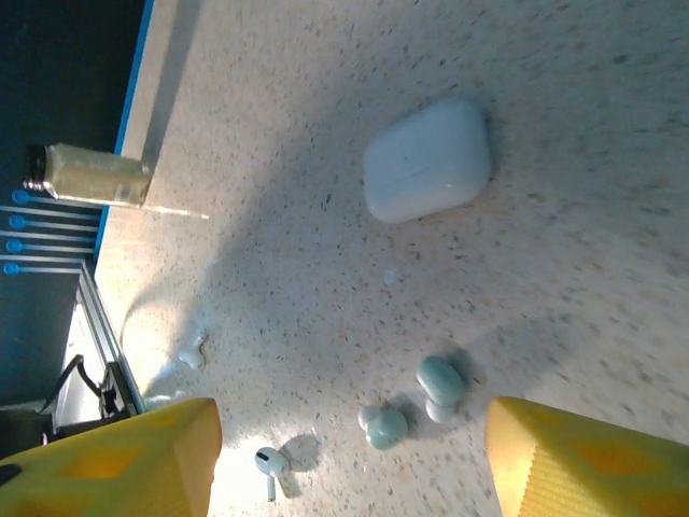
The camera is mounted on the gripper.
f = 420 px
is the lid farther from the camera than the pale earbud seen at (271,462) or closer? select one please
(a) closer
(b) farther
(b) farther
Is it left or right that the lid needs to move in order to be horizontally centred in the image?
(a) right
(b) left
(a) right
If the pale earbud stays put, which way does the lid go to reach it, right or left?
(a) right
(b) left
(a) right
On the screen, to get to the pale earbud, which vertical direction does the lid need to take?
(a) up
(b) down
(b) down
